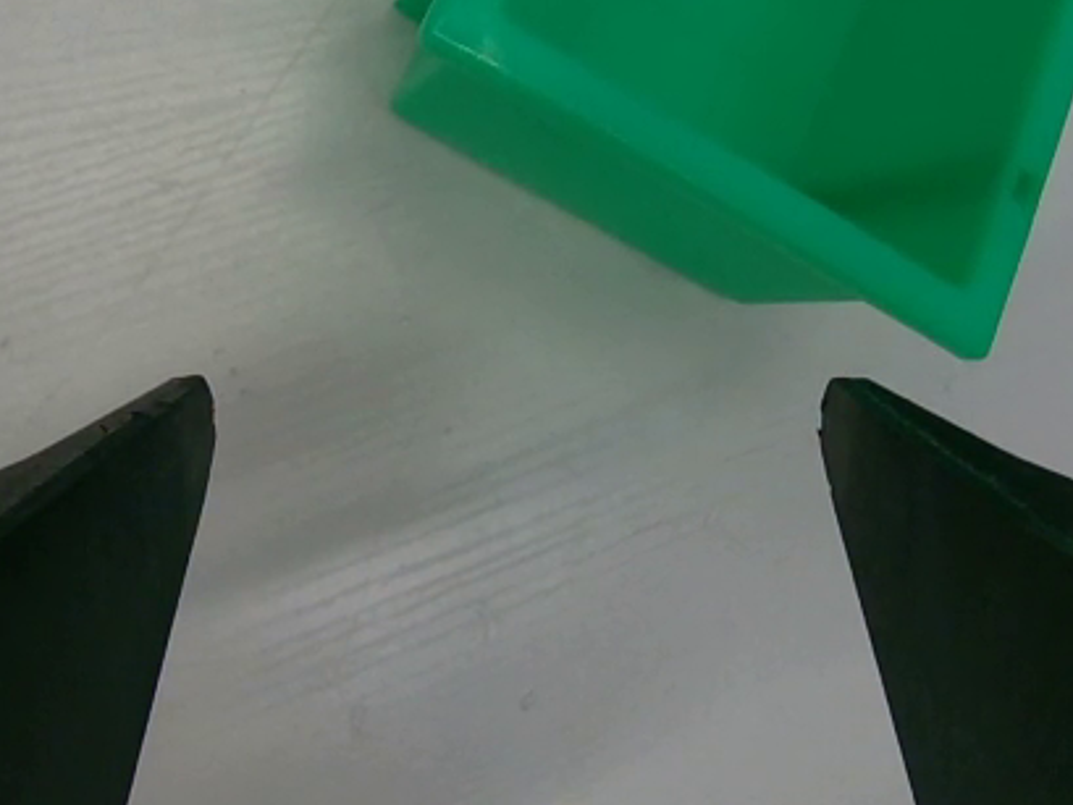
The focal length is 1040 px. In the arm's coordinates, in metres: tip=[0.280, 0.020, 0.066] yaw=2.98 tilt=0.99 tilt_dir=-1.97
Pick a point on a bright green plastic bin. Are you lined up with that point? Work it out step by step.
Bright green plastic bin: at (567, 114)
Spot straight below the gripper: (403, 365)
Gap right in the image ~ 0.009 m
Gap up in the image ~ 0.041 m
Image right, in the arm's axes = (cos(yaw), sin(yaw)) = (cos(2.98), sin(2.98)) = (-0.987, 0.161)
Image up, in the arm's axes = (-sin(yaw), cos(yaw)) = (-0.161, -0.987)
Move = gap right * image right + gap up * image up = 0.009 * (-0.987, 0.161) + 0.041 * (-0.161, -0.987) = (-0.015, -0.039) m
Goal = tip + move = (0.280, 0.020) + (-0.015, -0.039) = (0.265, -0.019) m
Length of the move = sqrt((-0.015)**2 + (-0.039)**2) = 0.042 m
Lined up (within 0.02 m)? 0.042 >= 0.02, so no
